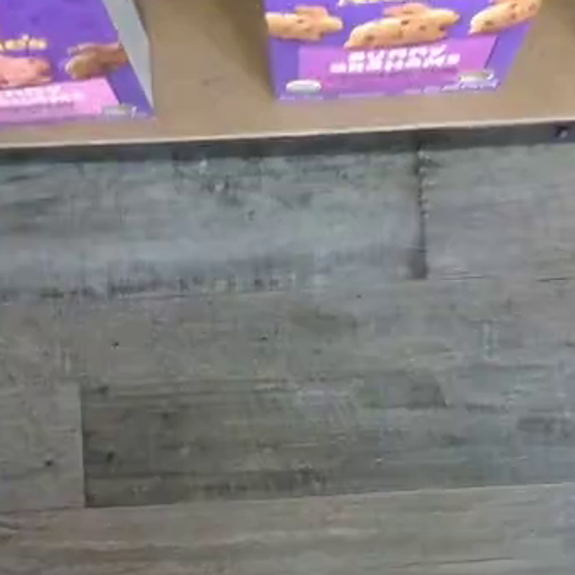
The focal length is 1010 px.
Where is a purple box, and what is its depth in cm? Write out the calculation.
Pixel: (341, 42)
Edges: (270, 42), (521, 42)
Span in the image = 521 - 270 = 251 px
Physical span ≈ 13.6 cm
Distance from the camera = focal length * physical span / span in the image = 1010 * 13.6 / 251 = 54.7 cm
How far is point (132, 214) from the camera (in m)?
0.702
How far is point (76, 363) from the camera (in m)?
0.697
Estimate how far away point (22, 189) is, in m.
0.708
